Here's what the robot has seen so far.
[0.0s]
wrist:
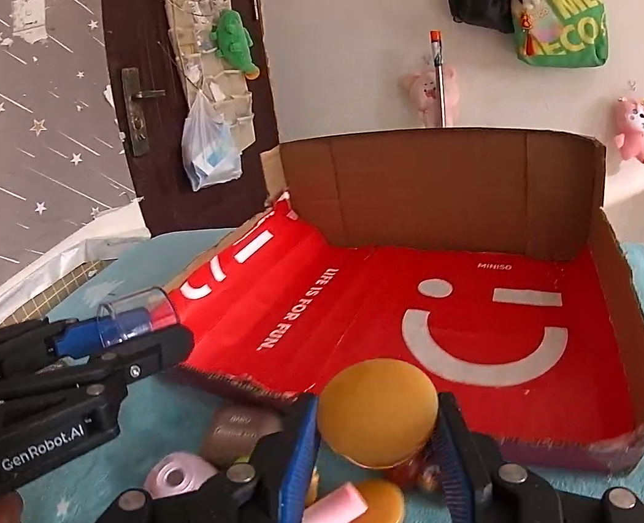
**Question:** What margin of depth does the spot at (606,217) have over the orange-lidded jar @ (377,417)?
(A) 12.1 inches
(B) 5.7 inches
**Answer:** B

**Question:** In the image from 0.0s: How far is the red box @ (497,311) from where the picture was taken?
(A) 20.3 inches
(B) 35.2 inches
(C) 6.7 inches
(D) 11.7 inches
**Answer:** D

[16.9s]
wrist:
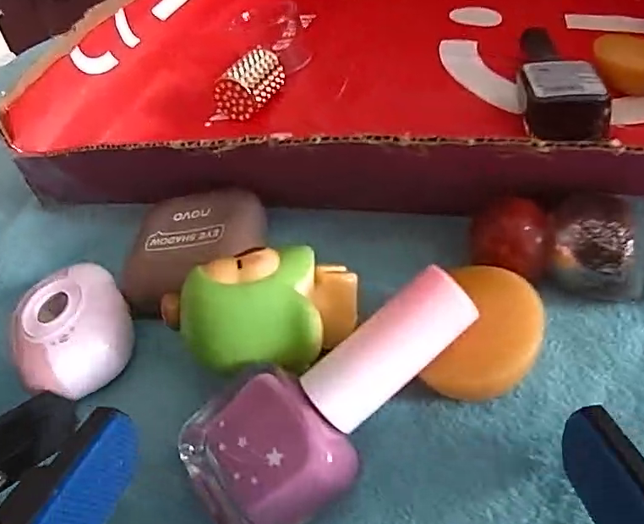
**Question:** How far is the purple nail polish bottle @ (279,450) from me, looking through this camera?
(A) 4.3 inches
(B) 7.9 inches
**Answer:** A

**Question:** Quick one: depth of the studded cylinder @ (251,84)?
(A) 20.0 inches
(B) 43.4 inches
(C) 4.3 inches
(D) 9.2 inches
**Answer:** D

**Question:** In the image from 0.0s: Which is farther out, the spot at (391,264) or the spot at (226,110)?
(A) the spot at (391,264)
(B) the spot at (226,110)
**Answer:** B

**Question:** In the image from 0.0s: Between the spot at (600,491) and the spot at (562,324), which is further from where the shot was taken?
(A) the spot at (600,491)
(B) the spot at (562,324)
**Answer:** B

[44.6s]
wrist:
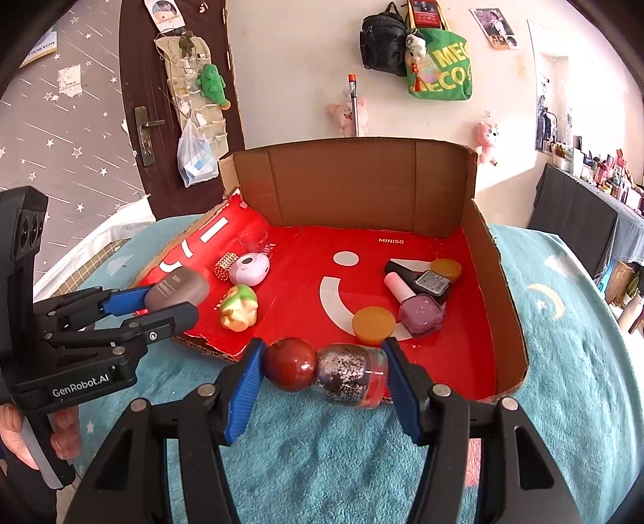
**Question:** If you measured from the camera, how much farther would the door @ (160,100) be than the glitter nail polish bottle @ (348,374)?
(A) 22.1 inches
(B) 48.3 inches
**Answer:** A

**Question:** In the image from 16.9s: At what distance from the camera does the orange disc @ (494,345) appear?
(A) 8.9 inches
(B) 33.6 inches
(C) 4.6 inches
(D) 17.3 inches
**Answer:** C

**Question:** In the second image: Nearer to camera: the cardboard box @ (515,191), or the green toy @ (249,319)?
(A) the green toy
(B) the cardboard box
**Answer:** A

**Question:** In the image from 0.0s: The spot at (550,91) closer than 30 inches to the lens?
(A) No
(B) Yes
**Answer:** A

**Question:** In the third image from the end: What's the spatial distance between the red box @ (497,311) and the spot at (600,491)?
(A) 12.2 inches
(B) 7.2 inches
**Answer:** B

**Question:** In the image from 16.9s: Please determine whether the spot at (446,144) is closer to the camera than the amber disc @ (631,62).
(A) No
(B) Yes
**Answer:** B

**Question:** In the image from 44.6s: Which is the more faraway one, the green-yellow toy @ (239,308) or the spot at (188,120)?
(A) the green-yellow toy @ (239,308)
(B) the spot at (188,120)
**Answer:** B

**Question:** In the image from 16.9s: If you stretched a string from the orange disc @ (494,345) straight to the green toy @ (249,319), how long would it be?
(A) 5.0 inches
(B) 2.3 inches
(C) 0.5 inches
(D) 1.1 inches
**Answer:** B

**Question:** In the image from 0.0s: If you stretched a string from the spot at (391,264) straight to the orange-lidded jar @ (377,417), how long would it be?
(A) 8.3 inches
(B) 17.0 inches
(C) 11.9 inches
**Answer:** C

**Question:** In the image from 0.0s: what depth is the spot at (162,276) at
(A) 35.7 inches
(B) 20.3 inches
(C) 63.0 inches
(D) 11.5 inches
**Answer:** B

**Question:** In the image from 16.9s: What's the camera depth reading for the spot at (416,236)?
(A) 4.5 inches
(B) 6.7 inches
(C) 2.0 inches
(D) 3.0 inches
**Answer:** B

